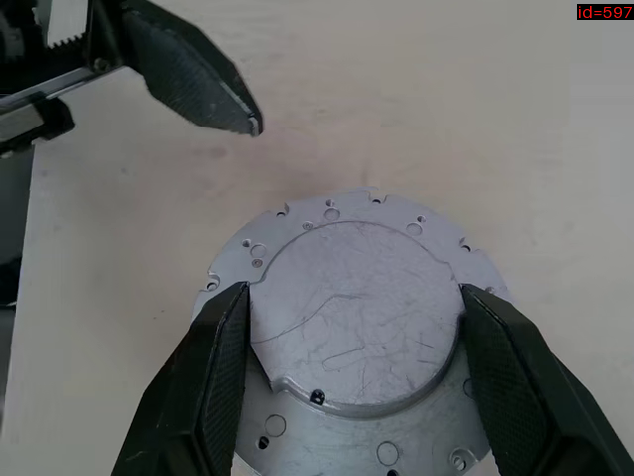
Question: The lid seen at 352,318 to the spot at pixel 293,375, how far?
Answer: 0.8 inches

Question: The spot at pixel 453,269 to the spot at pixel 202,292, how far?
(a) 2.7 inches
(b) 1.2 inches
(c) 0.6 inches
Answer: (a)

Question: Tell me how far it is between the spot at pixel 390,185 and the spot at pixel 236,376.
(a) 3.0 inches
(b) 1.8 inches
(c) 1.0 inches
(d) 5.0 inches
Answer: (d)

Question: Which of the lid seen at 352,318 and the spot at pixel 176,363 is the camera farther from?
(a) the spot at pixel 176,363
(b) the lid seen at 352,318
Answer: (b)

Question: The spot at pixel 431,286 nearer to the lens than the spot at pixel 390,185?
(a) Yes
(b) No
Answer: (a)

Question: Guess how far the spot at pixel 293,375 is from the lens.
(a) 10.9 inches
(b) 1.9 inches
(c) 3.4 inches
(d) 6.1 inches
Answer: (c)

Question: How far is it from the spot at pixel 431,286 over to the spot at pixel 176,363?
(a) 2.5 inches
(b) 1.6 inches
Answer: (a)

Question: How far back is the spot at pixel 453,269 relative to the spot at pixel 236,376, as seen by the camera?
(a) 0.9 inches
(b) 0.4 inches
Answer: (a)

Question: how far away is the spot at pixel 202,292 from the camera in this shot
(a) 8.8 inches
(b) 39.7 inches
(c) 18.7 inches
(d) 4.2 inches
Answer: (d)

